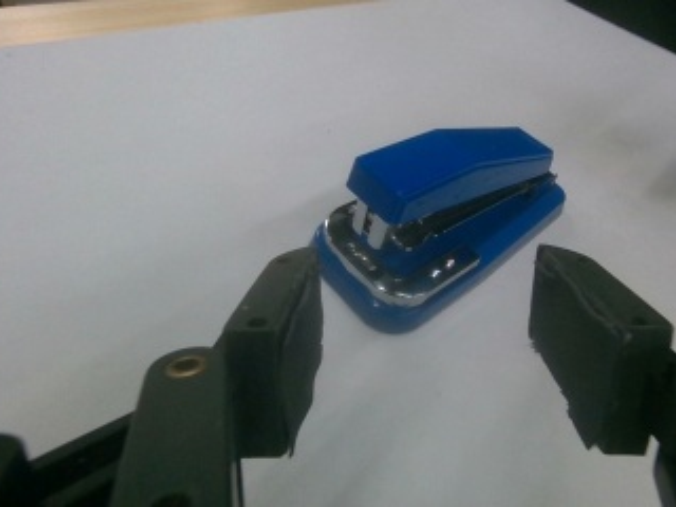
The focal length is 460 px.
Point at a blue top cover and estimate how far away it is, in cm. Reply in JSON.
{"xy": [421, 174], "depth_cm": 14.9}
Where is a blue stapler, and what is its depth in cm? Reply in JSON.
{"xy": [455, 189], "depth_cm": 16.1}
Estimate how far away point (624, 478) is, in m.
0.152
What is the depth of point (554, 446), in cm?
15.5
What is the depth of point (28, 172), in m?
0.192
